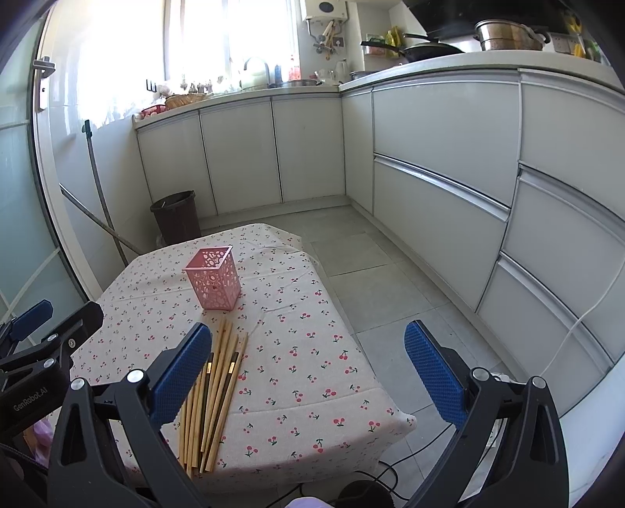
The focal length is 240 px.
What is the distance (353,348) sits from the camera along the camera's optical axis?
0.345 metres

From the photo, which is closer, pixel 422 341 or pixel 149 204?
pixel 422 341

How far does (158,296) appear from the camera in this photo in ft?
1.593

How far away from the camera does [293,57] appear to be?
1.383 metres

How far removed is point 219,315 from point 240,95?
45.89 inches

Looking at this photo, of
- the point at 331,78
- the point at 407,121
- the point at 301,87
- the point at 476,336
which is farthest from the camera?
the point at 331,78

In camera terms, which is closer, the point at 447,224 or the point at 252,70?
the point at 447,224

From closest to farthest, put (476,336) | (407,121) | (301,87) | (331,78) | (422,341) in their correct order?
(422,341), (476,336), (407,121), (301,87), (331,78)

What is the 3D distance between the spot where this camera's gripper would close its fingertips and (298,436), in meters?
0.207

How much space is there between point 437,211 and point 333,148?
85.2cm

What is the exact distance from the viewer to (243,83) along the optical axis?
135.3 cm

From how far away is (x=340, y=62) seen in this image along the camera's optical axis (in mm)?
1356

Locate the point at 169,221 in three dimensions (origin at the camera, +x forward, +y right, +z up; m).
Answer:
(1.039, -0.687, 0.183)

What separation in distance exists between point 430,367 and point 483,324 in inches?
27.42

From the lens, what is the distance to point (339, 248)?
1.112 meters

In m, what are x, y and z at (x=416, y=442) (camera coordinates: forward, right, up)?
(0.381, 0.242, -0.414)

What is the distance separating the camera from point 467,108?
0.422 m

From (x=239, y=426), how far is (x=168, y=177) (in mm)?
1357

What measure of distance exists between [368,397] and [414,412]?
310mm

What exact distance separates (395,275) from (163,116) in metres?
1.417

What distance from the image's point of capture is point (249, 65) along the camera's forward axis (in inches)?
46.94

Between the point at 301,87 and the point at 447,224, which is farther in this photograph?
the point at 301,87

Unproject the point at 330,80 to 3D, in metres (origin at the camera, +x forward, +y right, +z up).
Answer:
(1.338, 0.151, 1.237)

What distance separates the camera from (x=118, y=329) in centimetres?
38.9

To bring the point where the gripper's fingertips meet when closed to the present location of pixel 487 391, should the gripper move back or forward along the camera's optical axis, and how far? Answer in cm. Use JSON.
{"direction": "back", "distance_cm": 7.6}

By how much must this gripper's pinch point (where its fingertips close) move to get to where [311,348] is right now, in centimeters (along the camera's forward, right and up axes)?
(22.4, 0.4, -10.2)

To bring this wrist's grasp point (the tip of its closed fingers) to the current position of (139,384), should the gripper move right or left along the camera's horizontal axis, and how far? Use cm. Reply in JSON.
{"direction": "left", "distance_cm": 5.9}
